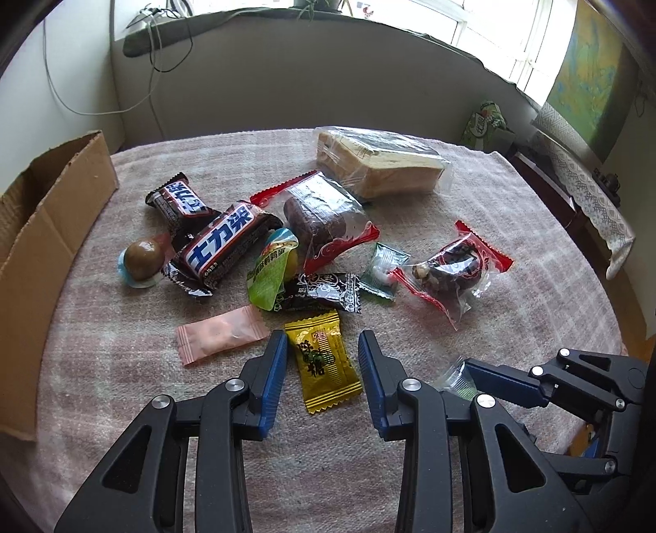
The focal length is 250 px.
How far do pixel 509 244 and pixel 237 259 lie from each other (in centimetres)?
24.4

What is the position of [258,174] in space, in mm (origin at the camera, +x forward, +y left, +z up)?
(207, 57, 87)

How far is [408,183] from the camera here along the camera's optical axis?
0.659 feet

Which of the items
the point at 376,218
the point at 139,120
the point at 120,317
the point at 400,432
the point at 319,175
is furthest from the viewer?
the point at 139,120

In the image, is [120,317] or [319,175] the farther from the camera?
[319,175]

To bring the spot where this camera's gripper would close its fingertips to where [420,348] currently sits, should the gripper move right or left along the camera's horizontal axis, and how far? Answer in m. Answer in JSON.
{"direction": "right", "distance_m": 0.056}

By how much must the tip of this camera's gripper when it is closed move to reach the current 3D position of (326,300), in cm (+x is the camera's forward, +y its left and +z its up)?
(0.2, -0.2, 2.0)

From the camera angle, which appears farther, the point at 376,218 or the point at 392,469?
the point at 376,218

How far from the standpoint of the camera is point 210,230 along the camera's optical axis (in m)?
0.139

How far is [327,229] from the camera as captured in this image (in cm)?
13.8

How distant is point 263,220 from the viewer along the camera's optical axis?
15.2 centimetres

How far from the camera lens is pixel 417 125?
0.687m

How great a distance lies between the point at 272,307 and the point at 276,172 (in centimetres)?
14.1

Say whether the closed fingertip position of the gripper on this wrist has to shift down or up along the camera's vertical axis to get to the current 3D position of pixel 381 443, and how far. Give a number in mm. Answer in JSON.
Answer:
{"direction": "down", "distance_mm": 48}

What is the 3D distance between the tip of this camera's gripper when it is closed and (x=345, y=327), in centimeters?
1.4

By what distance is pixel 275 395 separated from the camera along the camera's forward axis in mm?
85

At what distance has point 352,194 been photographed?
0.195 m

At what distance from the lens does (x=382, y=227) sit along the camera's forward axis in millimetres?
189

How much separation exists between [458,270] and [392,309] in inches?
1.91

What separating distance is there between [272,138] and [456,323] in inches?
9.99

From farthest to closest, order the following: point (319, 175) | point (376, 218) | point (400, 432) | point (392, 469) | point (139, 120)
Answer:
point (139, 120)
point (376, 218)
point (319, 175)
point (392, 469)
point (400, 432)

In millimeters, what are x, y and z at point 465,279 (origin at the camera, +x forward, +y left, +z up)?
(137, -87, -4)

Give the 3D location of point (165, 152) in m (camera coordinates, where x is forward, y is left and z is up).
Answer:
(0.217, 0.176, 0.133)

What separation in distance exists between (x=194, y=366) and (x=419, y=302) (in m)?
0.136

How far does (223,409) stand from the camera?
0.065 metres

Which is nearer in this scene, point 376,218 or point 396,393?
point 396,393

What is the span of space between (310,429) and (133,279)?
0.136m
